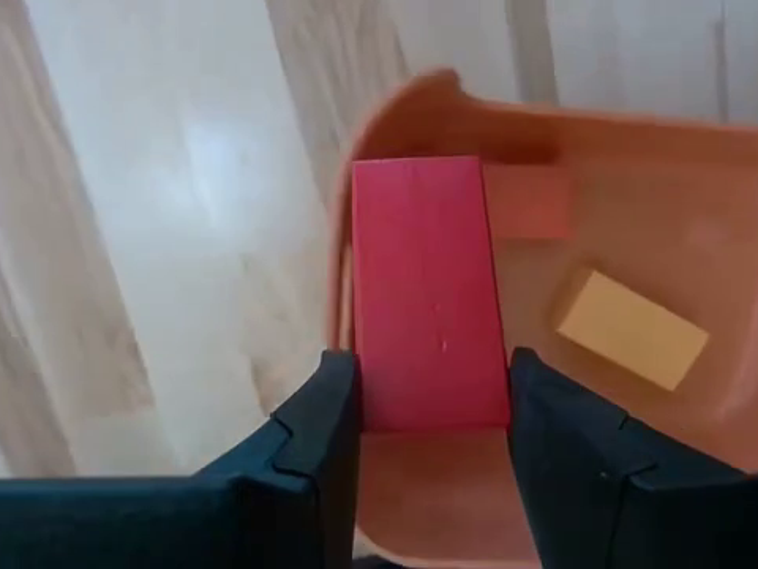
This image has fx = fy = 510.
After img = np.flipud(img), which side of the pink bar is the orange block located at x=632, y=329 on, right or left?
right

With pixel x growing to the right, is the x of the orange block located at x=632, y=329 minus the x of the pink bar negative or positive?
positive

In a depth map coloured red for near and blue for far, would the pink bar be redder than the orange block located at x=632, y=329?
yes

To slide the salmon tray located at x=757, y=301 toward the centre of the photo, which side of it should I push, left or right?
right

Which would a lidar pulse from the camera bounce back from later: the pink bar or the orange block located at x=632, y=329?
the orange block

